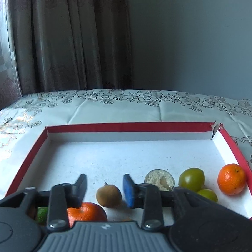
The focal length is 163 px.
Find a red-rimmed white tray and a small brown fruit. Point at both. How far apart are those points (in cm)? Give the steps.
Red-rimmed white tray: at (132, 126), depth ≈ 26.9 cm
Small brown fruit: at (108, 194), depth ≈ 16.8 cm
Offset across the image ≈ 9.0 cm
Depth offset = 26.9 - 16.8 = 10.1 cm
Straight-line distance = √(offset across the image² + depth offset²) = √(9.0² + 10.1²) = 13.5 cm
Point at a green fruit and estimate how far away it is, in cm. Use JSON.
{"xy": [42, 214], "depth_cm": 14.4}
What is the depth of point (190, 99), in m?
0.424
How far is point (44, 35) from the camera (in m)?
0.510
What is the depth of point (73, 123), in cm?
35.6
